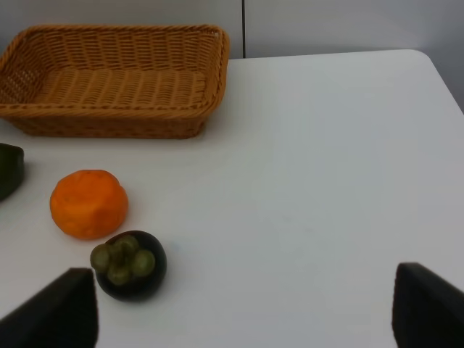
### how far till the fingertips are even with the light basket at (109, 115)
(A) 23 centimetres
(B) 38 centimetres
(C) 104 centimetres
(D) 63 centimetres
B

### What is the lateral distance, with direction, from the gripper tips to the light basket?
(A) 14 centimetres to the left
(B) 14 centimetres to the right
A

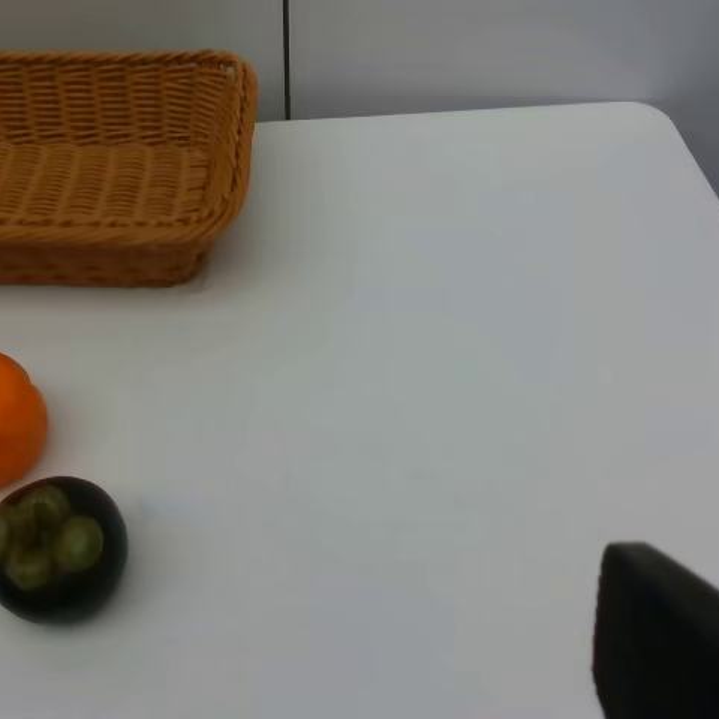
### how far till the fingertips are even with the mangosteen at (54, 550)
(A) 47 centimetres
(B) 22 centimetres
(C) 99 centimetres
(D) 212 centimetres
B

### What is the lateral distance, with direction, from the gripper tips to the mangosteen at (54, 550)?
(A) 9 centimetres to the left
(B) 9 centimetres to the right
A

